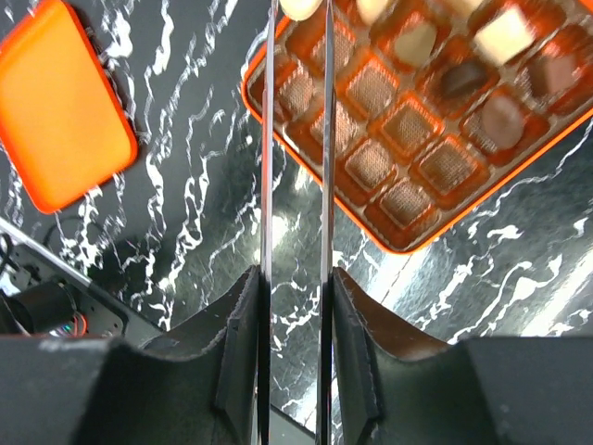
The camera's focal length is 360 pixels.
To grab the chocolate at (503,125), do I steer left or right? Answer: right
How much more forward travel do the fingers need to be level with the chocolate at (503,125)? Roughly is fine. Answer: 5 inches
